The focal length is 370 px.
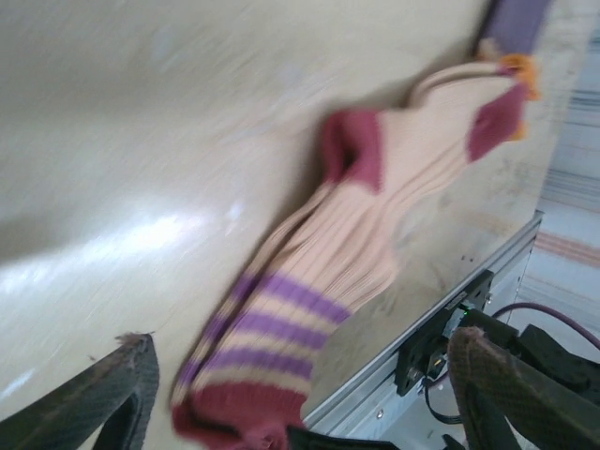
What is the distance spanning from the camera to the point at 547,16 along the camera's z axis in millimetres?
325

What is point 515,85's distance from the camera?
236mm

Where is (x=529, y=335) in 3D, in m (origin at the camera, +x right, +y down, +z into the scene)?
(0.229, 0.111, 0.356)

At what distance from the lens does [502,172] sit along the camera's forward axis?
0.384 metres

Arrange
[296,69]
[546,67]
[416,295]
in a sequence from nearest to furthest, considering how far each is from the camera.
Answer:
[296,69], [416,295], [546,67]

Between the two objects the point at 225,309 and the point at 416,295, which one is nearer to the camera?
the point at 225,309

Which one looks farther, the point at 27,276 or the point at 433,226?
the point at 433,226

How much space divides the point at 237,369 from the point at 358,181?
0.110m

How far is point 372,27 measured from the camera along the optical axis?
177mm

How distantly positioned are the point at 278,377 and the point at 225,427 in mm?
40

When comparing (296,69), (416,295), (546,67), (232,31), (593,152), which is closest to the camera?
(232,31)

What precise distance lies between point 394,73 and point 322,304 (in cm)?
13.5

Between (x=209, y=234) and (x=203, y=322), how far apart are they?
43 millimetres

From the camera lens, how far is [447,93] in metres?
0.217

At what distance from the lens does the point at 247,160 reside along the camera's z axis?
0.500ft

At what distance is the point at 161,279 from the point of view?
0.143 meters

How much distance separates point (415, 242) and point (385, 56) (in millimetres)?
153

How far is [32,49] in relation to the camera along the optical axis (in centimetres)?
9.4

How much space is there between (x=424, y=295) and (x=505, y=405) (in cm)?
28.7

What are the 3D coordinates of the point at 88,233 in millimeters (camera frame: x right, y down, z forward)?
(-68, 4, 119)

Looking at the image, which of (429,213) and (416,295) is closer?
(429,213)

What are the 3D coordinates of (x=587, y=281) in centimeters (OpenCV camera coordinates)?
(45.8, 9.3, 56.9)

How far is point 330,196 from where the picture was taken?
7.05 inches
